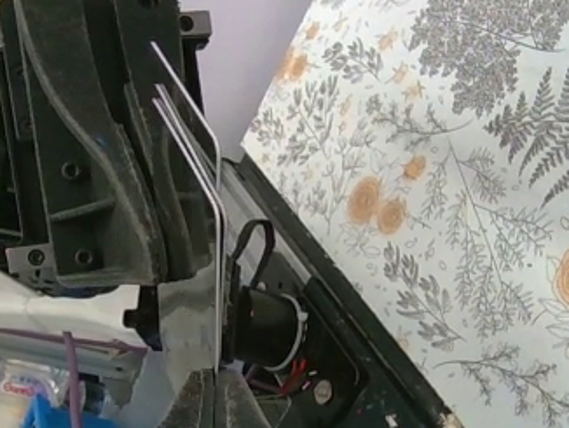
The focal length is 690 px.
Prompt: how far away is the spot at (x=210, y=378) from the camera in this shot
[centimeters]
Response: 13.5cm

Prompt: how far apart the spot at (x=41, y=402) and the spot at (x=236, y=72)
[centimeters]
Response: 46.4cm

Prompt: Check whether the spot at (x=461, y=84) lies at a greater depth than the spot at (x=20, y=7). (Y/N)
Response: Y

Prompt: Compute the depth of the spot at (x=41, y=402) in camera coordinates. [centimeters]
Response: 81.2cm

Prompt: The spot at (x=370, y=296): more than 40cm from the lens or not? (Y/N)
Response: Y

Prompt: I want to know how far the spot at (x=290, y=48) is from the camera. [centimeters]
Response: 76.1cm

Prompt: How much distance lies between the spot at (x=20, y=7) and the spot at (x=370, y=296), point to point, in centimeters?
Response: 35.6cm

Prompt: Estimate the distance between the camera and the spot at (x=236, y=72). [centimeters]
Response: 79.2cm

